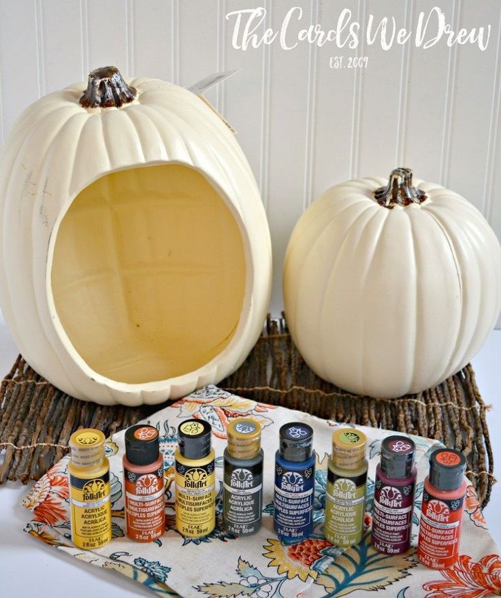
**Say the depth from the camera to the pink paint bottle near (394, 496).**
105.1 cm.

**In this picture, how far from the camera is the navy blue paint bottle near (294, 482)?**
106.9 cm.

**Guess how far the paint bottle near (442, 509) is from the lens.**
103.2 cm.

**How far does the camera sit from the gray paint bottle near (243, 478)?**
107.4 cm.

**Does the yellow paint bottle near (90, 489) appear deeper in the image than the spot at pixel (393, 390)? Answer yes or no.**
No.

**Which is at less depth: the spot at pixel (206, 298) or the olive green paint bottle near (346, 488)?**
The olive green paint bottle near (346, 488).

